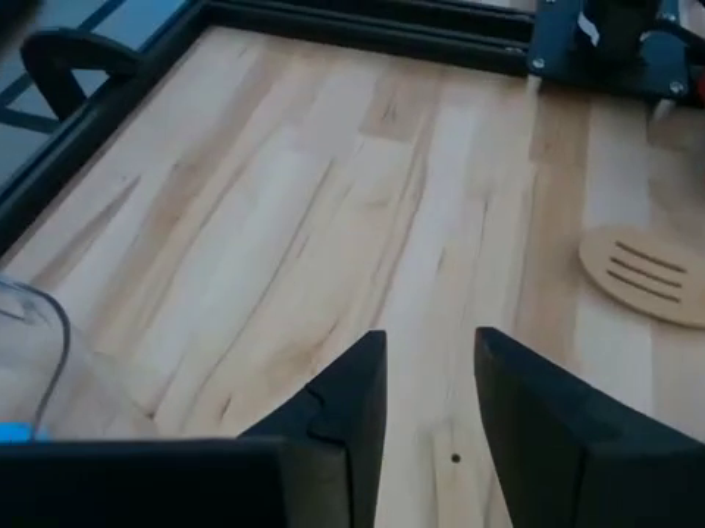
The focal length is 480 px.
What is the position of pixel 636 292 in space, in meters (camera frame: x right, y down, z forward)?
(0.173, 0.017, 0.274)

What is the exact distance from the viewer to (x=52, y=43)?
1.282 feet

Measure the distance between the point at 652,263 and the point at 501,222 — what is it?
98mm

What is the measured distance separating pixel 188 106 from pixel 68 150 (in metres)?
0.095

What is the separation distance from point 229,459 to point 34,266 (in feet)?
1.124

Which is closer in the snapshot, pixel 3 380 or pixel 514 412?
pixel 514 412

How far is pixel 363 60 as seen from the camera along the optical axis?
0.425m

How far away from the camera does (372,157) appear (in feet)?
1.172

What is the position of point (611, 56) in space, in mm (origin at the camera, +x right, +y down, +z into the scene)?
(207, -166, 363)

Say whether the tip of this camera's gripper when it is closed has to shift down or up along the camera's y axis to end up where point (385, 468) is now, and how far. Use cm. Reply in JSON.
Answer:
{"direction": "down", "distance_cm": 8.2}

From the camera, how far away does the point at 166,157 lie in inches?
14.50

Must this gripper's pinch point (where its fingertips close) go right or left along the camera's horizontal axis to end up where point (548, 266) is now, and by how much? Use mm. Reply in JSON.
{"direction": "right", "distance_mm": 106}

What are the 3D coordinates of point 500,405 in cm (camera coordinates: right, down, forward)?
(2.7, 2.6, 8.4)

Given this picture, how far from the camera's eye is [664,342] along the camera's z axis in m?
0.260

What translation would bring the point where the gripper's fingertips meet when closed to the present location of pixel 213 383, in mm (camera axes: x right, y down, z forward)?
(-94, 45, 158)

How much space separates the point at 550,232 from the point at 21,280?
0.339 meters

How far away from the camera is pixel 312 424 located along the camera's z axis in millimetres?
63

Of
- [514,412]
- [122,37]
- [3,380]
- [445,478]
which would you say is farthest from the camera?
[122,37]

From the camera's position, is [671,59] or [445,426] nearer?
[445,426]

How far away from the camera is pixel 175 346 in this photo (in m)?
0.280

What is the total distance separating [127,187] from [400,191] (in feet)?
0.642

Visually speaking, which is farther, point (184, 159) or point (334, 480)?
point (184, 159)

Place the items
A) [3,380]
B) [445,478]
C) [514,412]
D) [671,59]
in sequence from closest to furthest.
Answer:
[514,412] < [445,478] < [3,380] < [671,59]

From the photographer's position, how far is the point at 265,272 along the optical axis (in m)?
0.305

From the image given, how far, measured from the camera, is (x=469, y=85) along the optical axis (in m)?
0.398

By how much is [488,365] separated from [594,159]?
313 mm

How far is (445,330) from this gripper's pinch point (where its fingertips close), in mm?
171
